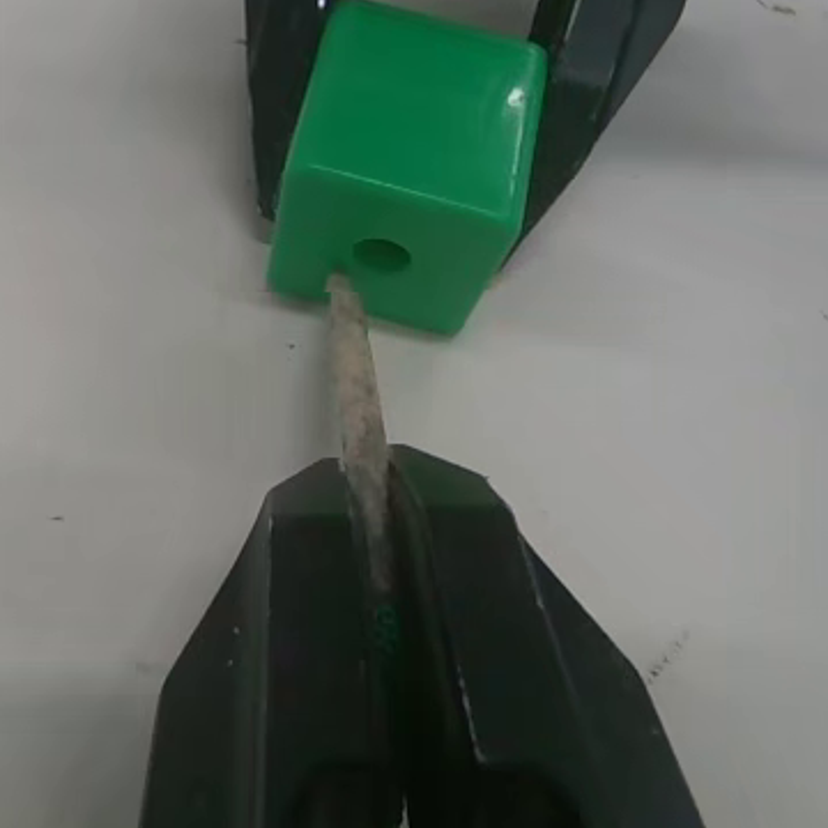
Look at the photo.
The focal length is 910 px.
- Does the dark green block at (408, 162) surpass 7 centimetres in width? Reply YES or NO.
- NO
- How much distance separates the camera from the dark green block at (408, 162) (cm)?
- It's about 11.1 centimetres away.
